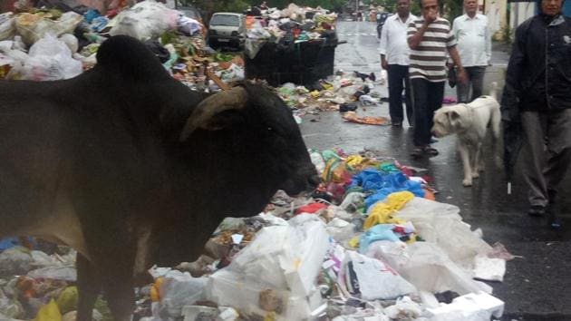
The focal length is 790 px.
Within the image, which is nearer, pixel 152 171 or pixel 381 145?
pixel 152 171

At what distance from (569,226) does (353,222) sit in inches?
82.7

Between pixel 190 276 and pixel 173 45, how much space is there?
684 cm

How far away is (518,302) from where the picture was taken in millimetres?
5391

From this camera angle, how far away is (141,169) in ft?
12.8

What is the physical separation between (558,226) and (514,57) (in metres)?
1.62

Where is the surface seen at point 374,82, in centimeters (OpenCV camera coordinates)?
(203, -176, 1798)

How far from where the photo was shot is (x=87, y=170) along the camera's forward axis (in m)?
3.77

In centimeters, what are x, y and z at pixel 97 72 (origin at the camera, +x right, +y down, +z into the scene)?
(-96, -45, 406)

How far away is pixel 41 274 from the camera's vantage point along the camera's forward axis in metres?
5.11

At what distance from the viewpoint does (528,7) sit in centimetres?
3033

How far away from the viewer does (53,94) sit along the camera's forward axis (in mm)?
3863

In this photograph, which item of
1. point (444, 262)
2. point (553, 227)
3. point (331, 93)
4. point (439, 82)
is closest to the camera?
point (444, 262)

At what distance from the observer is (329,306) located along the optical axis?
4.99 meters

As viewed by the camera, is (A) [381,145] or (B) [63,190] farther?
(A) [381,145]

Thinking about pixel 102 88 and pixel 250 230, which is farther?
pixel 250 230

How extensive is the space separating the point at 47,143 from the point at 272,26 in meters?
15.4

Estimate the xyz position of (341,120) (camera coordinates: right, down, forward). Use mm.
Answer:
(932, -675, 13234)

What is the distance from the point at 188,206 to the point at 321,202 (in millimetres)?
3021

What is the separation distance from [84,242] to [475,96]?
7.78 meters

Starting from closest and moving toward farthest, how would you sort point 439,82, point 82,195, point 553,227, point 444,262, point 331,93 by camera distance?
point 82,195, point 444,262, point 553,227, point 439,82, point 331,93

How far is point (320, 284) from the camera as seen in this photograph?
205 inches

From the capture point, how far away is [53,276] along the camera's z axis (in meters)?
5.11
